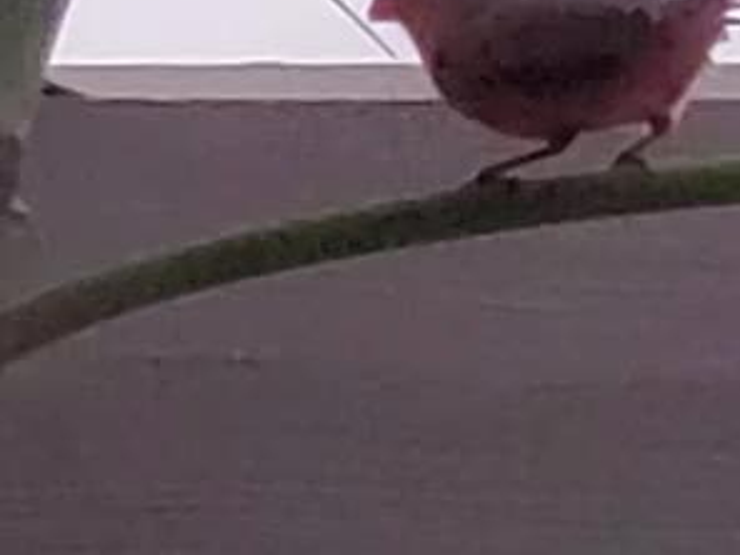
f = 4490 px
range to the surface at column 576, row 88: 1.66 meters
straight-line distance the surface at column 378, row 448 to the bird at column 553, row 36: 0.27 meters
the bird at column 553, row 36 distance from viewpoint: 1.67 meters
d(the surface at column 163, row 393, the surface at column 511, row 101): 0.29 meters
